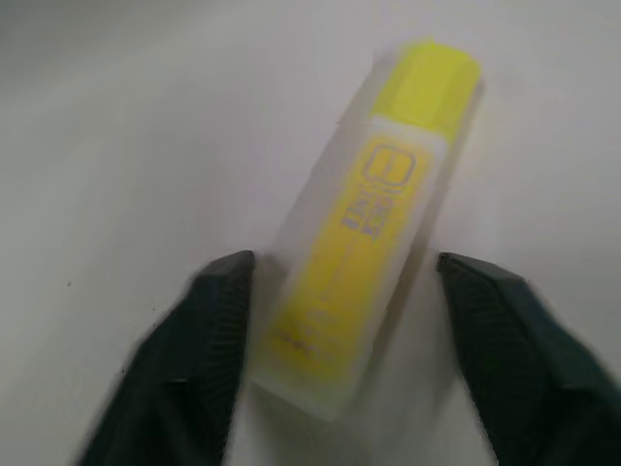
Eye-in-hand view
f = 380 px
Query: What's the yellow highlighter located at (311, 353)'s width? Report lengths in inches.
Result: Around 0.9in across.
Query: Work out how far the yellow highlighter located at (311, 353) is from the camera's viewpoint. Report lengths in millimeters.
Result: It's 81mm away.
